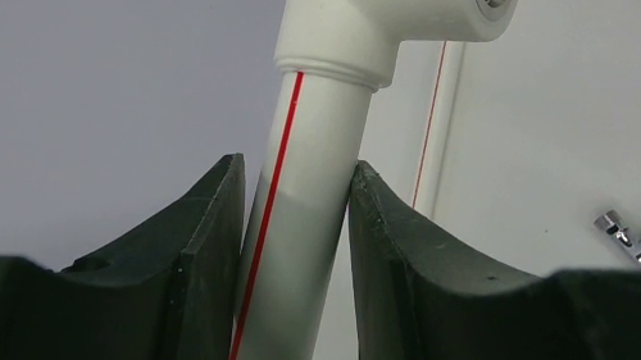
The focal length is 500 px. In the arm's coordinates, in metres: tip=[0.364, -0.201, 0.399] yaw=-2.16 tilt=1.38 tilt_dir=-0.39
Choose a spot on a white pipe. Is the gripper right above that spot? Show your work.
White pipe: pixel (433, 146)
Spot straight below the gripper: (294, 174)
Gap right in the image ≈ -0.157 m (measured parallel to the ground, though from here the point appears right of the landing spot)
Gap up in the image ≈ 0.141 m
Image right, in the arm's axes = (cos(yaw), sin(yaw)) = (cos(-2.16), sin(-2.16)) = (-0.556, -0.831)
Image up, in the arm's axes = (-sin(yaw), cos(yaw)) = (0.831, -0.556)
Move = gap right · image right + gap up · image up = -0.157 · (-0.556, -0.831) + 0.141 · (0.831, -0.556) = (0.204, 0.052) m
Target = tip + move = (0.364, -0.201) + (0.204, 0.052) = (0.568, -0.149) m
Length of the move = √(0.204² + 0.052²) = 0.211 m
Lined up (within 0.02 m)? 0.211 ≥ 0.02, so no
